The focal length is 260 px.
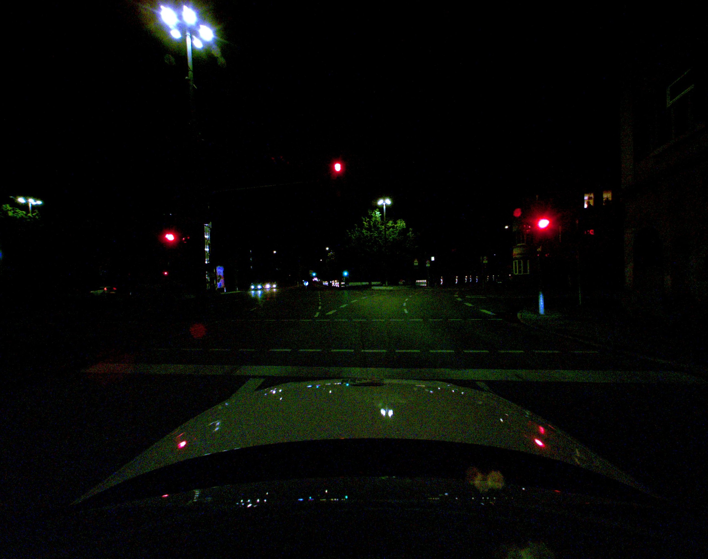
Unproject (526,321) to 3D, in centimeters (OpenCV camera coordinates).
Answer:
(558, 142, 884)

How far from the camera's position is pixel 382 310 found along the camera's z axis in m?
12.5

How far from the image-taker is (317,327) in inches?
337

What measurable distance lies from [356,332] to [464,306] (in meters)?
7.76

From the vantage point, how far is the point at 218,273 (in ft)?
134

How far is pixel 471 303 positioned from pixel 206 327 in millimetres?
12639

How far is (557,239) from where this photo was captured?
9126mm

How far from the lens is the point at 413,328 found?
799cm

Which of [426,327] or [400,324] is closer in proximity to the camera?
[426,327]

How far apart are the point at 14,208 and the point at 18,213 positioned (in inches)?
49.9

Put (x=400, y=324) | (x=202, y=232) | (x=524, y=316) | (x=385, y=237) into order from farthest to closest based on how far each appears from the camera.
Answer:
(x=202, y=232), (x=385, y=237), (x=524, y=316), (x=400, y=324)

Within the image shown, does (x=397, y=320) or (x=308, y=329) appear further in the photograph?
(x=397, y=320)

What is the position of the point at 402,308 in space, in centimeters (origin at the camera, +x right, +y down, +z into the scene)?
(217, 150, 1329)

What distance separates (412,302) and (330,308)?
523 cm

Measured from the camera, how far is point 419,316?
10453 mm

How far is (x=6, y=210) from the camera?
29112 mm

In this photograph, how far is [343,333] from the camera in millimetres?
7584

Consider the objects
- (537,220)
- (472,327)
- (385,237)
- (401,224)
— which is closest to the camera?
(472,327)

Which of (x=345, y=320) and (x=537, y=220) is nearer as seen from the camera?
(x=345, y=320)

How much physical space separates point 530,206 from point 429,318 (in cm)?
546

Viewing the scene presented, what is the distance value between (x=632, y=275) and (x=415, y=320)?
22.4 feet

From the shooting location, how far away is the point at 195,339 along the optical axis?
7167mm

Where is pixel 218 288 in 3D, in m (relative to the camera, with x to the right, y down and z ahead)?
(-21.69, 1.59, 40.76)
